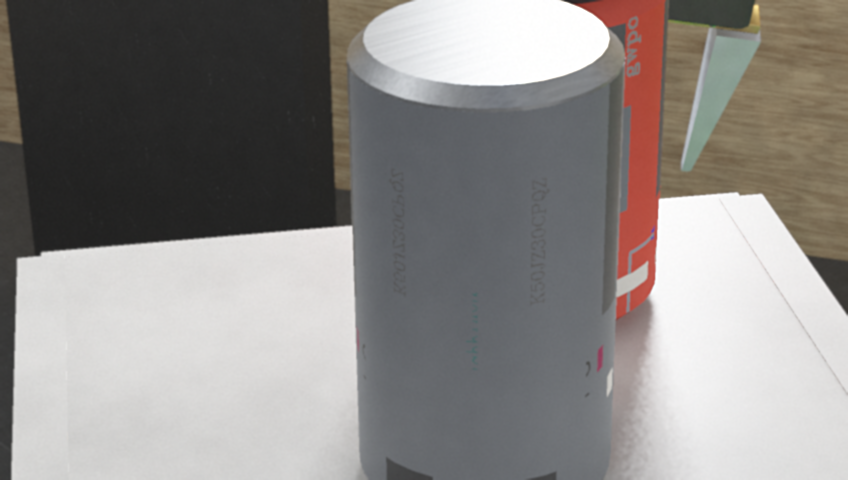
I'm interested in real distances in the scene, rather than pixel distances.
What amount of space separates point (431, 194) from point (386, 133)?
17 mm

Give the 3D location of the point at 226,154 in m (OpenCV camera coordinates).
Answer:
(-0.264, -0.114, 2.713)

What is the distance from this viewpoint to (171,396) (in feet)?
1.867

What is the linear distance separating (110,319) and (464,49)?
18.3 centimetres

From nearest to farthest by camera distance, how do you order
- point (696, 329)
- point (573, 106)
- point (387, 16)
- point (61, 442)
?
point (573, 106) → point (387, 16) → point (61, 442) → point (696, 329)

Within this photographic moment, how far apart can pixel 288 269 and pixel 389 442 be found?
0.138 metres

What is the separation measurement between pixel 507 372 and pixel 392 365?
0.096ft

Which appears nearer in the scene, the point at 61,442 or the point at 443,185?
the point at 443,185

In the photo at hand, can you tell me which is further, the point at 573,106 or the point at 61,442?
the point at 61,442

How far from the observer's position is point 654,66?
0.566 m

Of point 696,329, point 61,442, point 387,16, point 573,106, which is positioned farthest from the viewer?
point 696,329

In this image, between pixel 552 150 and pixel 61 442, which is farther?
pixel 61 442

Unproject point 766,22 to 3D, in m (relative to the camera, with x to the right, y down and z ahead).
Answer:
(0.536, -0.340, 3.172)

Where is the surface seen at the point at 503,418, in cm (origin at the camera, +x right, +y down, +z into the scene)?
(1.9, 4.3, 49.1)

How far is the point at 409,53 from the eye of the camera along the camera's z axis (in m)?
0.471

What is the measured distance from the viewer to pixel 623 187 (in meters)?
0.574

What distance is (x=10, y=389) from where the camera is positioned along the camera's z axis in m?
2.990

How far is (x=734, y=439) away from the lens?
1.793 feet

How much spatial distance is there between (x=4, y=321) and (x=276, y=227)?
2.260 feet

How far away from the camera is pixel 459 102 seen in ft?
1.489

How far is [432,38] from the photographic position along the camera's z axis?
479 mm

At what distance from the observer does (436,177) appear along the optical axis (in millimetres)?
463

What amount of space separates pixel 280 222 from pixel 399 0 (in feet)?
2.644
